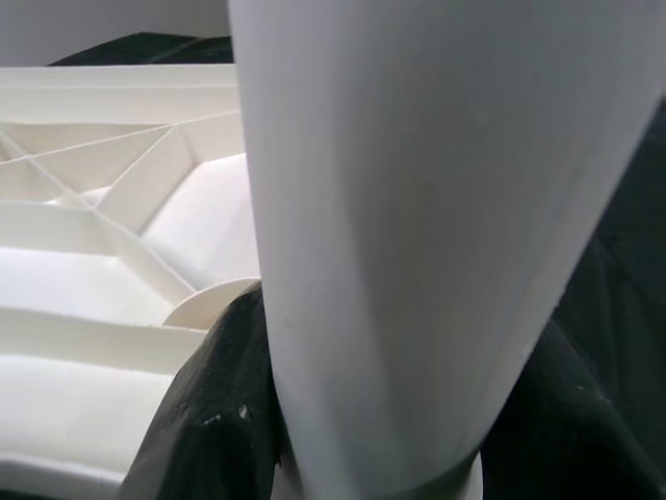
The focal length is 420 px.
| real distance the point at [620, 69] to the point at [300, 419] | 6 cm. |
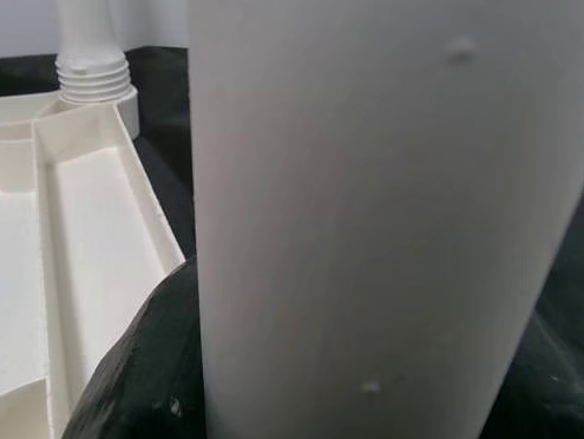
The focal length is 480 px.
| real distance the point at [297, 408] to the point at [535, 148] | 4 cm. |
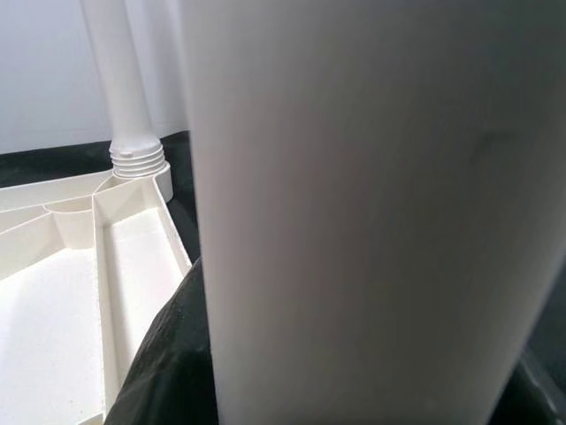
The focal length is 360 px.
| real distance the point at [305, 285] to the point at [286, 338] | 1 cm. |
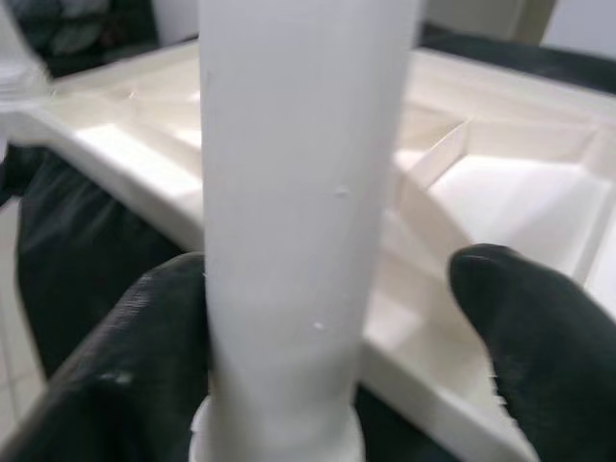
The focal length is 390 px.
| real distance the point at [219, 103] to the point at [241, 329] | 4 cm. |
